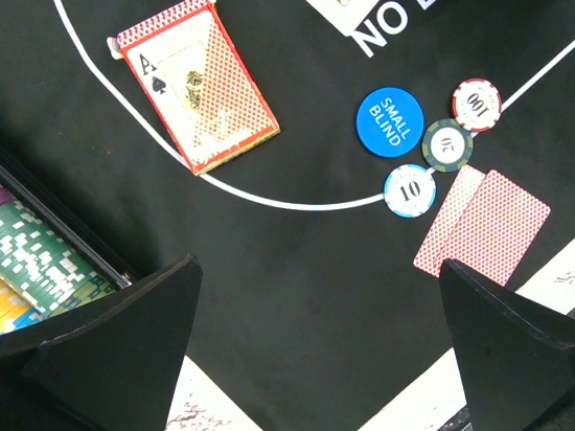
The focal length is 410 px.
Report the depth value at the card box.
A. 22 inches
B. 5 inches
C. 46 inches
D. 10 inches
D.
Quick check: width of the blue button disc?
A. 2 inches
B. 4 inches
A.
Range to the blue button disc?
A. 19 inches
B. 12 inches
B.
